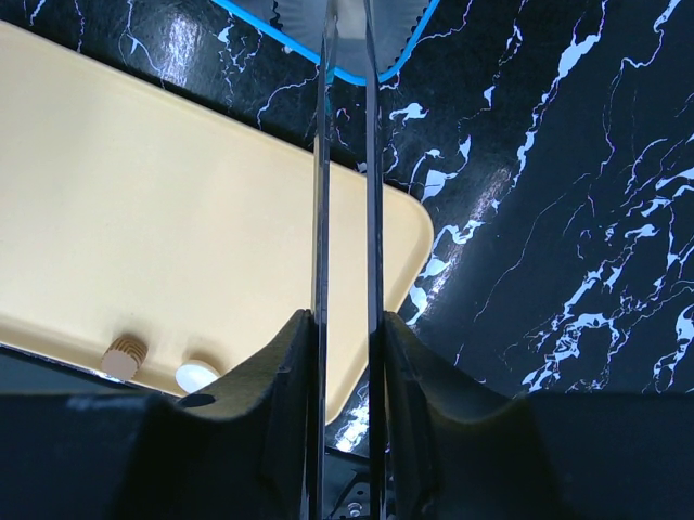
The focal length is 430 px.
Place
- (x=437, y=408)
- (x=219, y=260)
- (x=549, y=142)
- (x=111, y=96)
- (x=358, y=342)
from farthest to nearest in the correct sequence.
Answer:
(x=358, y=342), (x=219, y=260), (x=549, y=142), (x=111, y=96), (x=437, y=408)

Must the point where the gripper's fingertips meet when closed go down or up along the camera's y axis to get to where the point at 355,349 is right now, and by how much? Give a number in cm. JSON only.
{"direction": "down", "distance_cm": 4.7}

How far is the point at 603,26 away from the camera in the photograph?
0.243 m

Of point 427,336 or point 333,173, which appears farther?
point 427,336

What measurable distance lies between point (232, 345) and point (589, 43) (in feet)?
1.030

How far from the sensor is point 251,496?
66mm

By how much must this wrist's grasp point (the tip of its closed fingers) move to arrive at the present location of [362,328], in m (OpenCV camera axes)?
(0.011, 0.030, 0.178)

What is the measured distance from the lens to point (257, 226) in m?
0.289

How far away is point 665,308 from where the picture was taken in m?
0.329

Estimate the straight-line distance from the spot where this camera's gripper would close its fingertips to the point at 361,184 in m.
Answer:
0.145

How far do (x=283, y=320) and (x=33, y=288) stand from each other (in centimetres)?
18.3

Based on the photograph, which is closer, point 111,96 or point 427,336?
point 111,96

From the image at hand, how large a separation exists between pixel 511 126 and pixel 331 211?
0.127 meters

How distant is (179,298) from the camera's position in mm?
312

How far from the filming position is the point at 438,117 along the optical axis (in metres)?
0.264

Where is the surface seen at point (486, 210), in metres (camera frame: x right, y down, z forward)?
(0.093, -0.037, 0.291)

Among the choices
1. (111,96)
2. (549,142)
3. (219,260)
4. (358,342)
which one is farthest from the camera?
(358,342)

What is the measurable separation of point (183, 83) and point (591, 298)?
0.322m

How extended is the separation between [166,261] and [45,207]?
0.275 feet

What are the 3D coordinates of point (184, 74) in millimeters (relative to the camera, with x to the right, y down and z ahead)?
(-99, -113, 249)

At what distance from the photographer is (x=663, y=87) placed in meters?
0.259

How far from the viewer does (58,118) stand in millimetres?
255

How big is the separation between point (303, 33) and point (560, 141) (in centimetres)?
17.3

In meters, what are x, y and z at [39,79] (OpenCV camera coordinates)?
(-0.182, -0.108, 0.245)

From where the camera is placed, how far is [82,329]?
322mm

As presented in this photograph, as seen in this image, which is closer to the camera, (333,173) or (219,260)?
(333,173)

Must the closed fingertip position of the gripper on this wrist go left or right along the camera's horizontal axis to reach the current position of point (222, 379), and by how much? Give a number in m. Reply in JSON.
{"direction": "left", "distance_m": 0.025}
